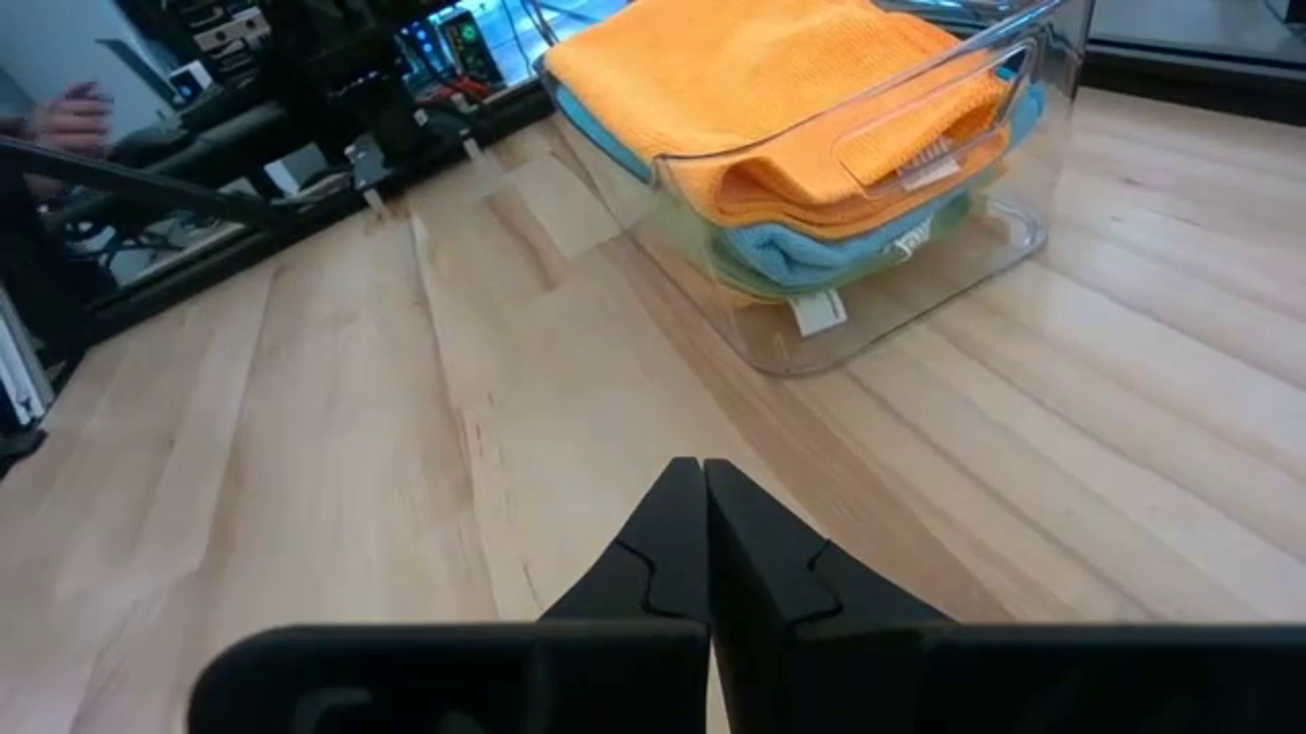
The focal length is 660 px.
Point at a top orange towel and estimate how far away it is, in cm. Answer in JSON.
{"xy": [700, 74], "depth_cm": 34.7}
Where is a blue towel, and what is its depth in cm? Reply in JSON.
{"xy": [796, 257], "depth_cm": 25.7}
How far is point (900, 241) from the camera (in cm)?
27.1
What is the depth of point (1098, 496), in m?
0.201
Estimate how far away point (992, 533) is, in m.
0.204
